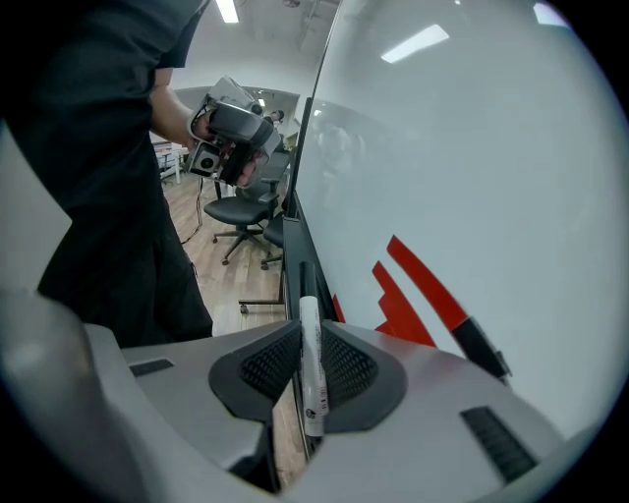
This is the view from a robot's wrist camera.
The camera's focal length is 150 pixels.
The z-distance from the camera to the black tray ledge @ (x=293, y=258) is 22.8 centimetres.
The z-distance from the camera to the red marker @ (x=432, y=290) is 6.0 centimetres.
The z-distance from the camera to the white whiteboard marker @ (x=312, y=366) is 9.4 centimetres.
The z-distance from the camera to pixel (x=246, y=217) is 100.7 centimetres.
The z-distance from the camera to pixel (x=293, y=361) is 9.2 centimetres.
